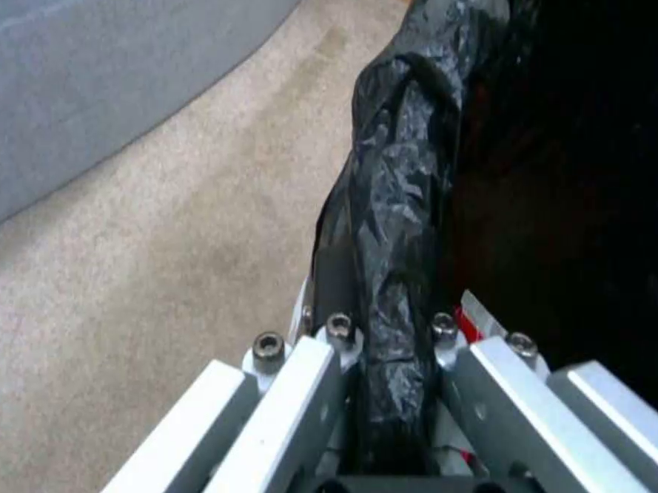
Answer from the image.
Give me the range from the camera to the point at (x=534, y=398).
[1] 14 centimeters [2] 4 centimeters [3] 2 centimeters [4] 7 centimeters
[4]

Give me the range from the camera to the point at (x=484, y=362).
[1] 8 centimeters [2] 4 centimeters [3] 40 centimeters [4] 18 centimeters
[1]

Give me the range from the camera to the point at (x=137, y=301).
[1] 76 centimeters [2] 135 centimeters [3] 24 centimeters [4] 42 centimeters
[4]

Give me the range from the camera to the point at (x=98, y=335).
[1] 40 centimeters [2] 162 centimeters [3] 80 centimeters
[1]

